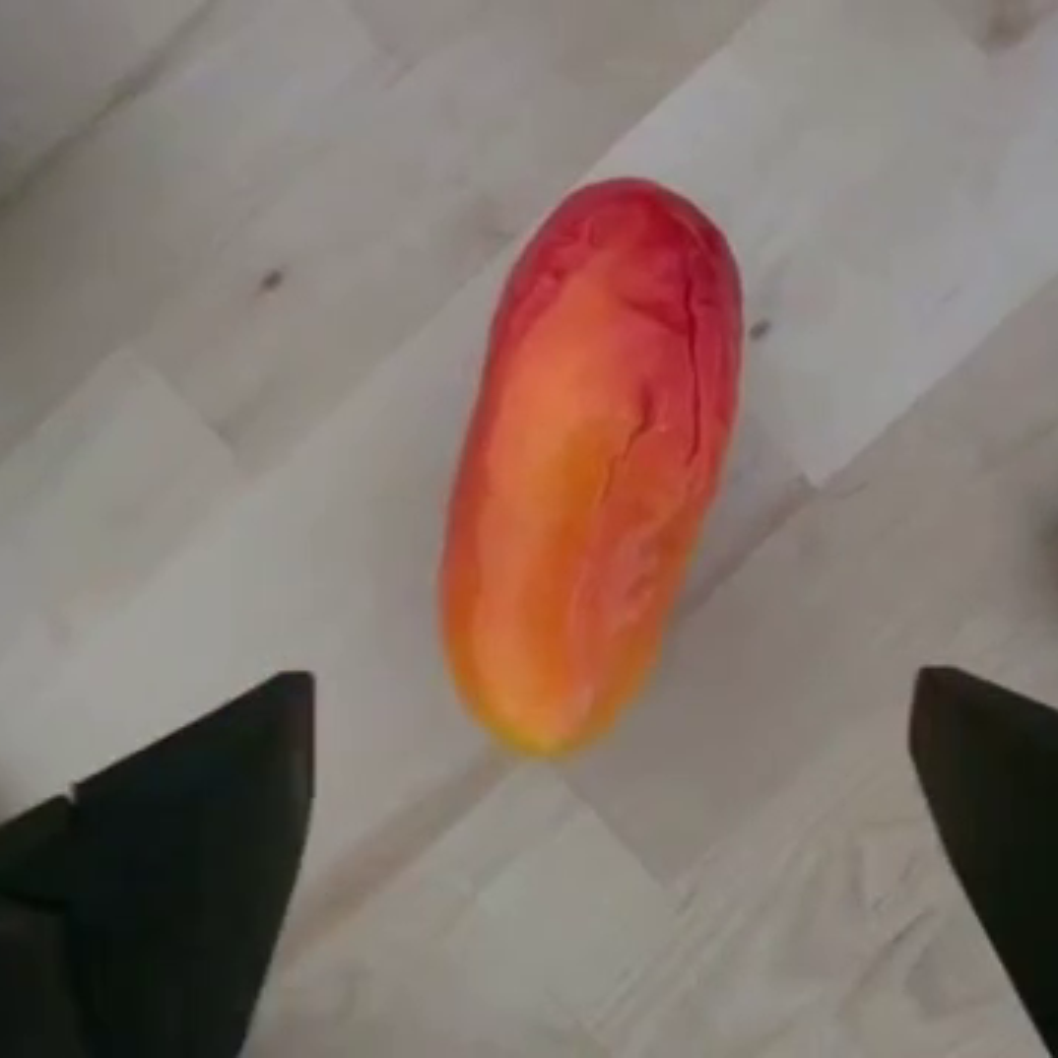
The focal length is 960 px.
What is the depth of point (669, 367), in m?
0.18
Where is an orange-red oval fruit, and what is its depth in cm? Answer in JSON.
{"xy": [586, 453], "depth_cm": 17.6}
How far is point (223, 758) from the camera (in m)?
0.08
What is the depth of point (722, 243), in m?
0.19
